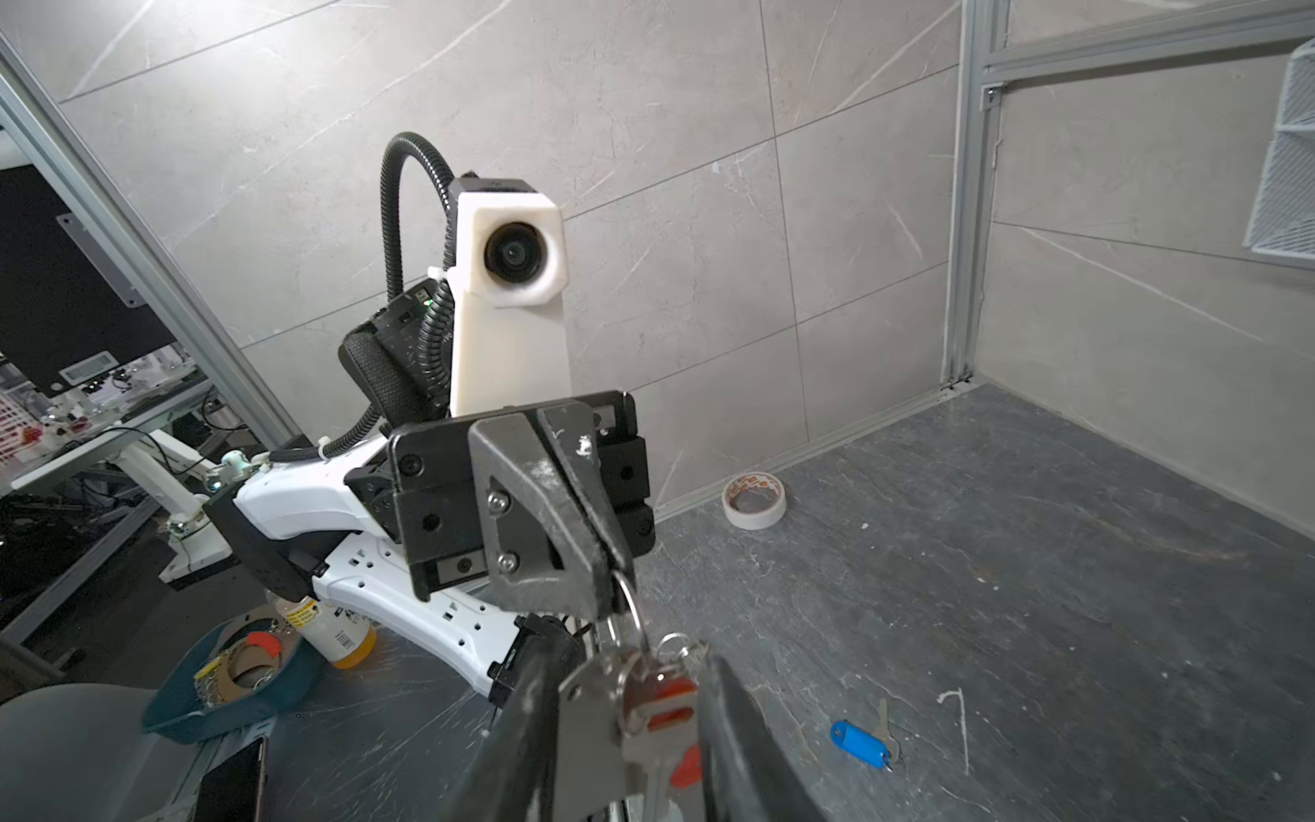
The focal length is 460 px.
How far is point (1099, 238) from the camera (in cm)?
56.3
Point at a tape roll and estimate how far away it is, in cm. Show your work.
Location: (755, 481)
Edges: (722, 501), (785, 501)
Span in pixels = 785 − 722 = 63 px
Real span ≈ 9.2 cm
Distance = focal length × real span / span in pixels = 460 × 9.2 / 63 = 67.2 cm
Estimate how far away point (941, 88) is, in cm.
63.0
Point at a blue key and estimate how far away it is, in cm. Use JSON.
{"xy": [851, 738], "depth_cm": 42.7}
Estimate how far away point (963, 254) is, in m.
0.723
